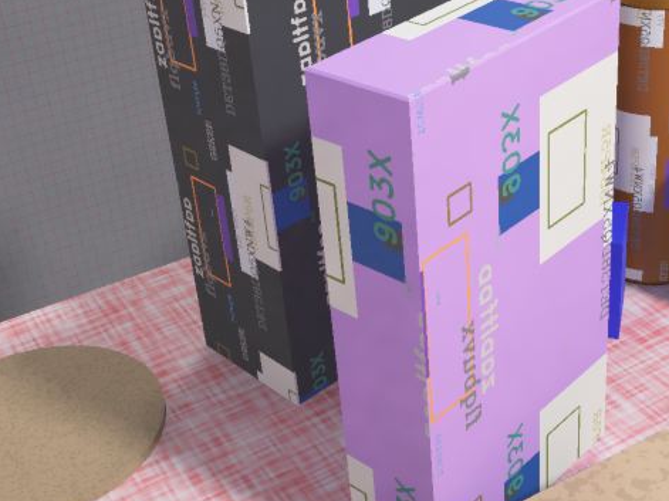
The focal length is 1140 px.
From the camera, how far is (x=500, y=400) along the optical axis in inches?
14.04

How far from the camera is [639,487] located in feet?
1.167

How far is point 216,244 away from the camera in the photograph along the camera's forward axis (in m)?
0.447

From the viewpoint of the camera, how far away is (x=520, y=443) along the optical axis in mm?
375

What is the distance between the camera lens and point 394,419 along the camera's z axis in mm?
342

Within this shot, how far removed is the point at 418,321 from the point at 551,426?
9.9cm

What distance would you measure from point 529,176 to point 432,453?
86 millimetres

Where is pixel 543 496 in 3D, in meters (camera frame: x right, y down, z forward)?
(0.065, 0.077, 0.357)

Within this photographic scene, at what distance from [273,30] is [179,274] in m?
0.194

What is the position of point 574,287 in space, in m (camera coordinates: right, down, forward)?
(0.078, 0.012, 0.369)

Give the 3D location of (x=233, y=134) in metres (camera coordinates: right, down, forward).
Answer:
(-0.036, -0.041, 0.403)

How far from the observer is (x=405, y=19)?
1.370 ft

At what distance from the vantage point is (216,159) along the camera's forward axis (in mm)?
420

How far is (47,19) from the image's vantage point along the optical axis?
2.557 ft

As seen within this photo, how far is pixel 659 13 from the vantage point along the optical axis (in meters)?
0.431
